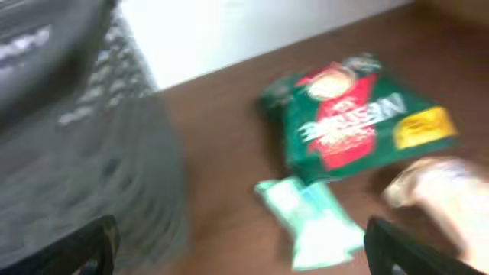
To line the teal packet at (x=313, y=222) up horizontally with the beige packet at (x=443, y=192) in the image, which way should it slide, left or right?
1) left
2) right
2)
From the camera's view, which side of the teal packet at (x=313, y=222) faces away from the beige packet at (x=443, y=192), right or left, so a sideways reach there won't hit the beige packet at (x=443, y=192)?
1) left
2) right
1)
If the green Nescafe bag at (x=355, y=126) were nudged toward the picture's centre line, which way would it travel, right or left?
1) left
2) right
1)
